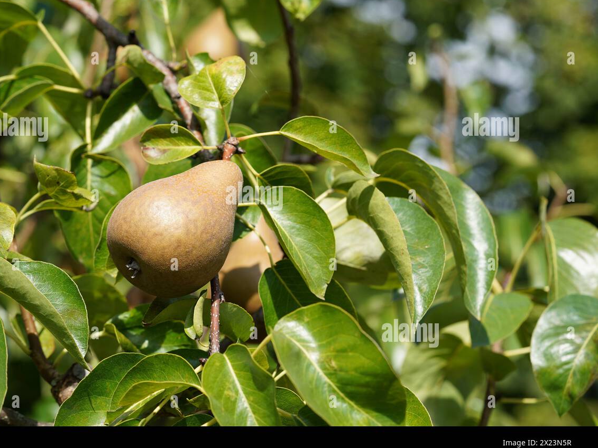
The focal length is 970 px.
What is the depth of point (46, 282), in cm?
50.4
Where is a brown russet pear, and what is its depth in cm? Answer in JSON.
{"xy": [176, 229], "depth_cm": 48.1}
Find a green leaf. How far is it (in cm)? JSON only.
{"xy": [451, 219], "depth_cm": 54.5}
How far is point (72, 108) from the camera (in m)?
0.67
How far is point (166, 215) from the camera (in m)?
0.48
